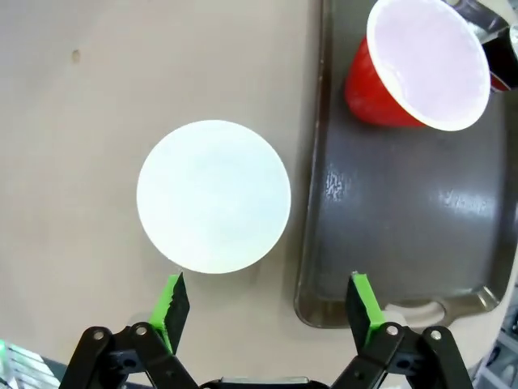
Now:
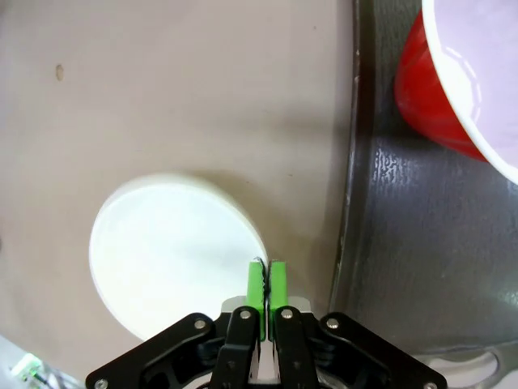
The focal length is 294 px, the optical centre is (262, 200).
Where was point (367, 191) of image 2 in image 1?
[326, 159]
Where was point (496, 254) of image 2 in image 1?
[429, 214]
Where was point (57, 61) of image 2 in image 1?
[74, 47]
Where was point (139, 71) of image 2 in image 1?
[152, 62]
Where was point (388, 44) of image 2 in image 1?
[342, 56]
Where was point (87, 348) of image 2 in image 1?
[69, 321]
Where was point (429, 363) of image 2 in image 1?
[385, 310]
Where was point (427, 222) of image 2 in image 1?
[371, 184]
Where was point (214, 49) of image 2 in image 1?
[216, 51]
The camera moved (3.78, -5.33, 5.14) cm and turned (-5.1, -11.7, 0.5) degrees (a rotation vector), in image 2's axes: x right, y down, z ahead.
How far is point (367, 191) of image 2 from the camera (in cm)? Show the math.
In image 1: (326, 159)
Lens distortion: small
Without the rotation = (326, 159) rotated by (5.1, 11.7, -0.5) degrees = (394, 127)
Shift in y = 127 - 191 = -64 px
Pixels from centre = 127 - 200 = -73 px
Depth = (focal length * move down - pixels from centre * move ahead) / shift = (294 * (-5.33) - (-73) * 5.14) / (-64) = (-1567.02 - (-375.22)) / (-64) = -1191.8 / (-64) = 18.6 cm
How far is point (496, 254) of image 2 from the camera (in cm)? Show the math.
In image 1: (429, 214)
Lens distortion: too large to triangulate
Estimated depth ≈ 17.9 cm
